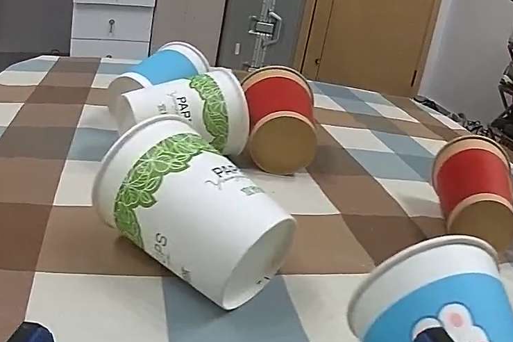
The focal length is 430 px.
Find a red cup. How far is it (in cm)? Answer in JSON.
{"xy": [278, 94], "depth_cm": 38.2}
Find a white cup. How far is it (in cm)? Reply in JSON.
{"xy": [163, 188], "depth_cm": 22.1}
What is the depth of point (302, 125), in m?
0.358
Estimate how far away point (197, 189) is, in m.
0.218
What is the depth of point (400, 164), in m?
0.462
